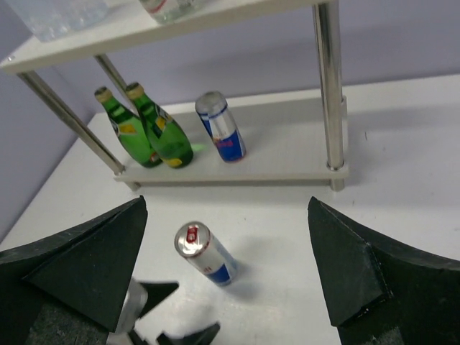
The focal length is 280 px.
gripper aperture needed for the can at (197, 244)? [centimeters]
Approx. 4.7 centimeters.
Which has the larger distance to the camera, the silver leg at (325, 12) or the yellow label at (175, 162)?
The yellow label.
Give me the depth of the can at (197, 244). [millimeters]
Approx. 378 millimeters.
